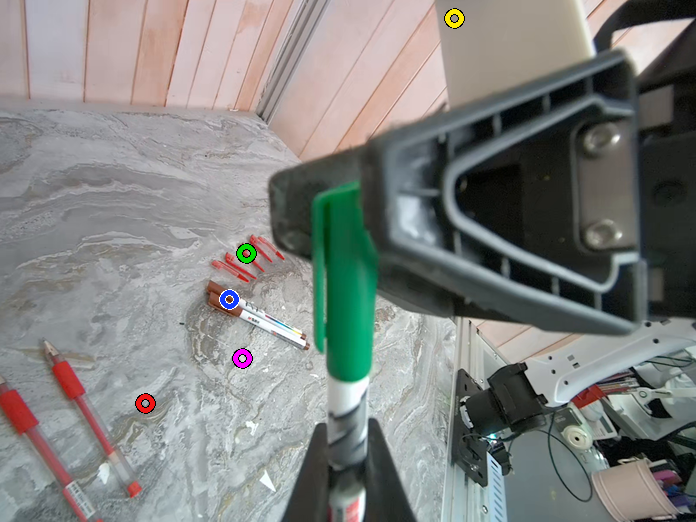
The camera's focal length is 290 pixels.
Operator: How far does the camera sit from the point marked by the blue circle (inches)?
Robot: 14.1 in.
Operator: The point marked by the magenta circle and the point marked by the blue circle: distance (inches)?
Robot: 2.8 in.
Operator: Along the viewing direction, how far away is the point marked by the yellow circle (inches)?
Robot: 4.3 in.
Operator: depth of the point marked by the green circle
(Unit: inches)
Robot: 16.9 in.
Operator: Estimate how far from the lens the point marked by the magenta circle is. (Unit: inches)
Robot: 13.2 in.
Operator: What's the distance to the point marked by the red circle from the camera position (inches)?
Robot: 10.0 in.
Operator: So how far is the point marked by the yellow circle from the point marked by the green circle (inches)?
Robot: 15.0 in.
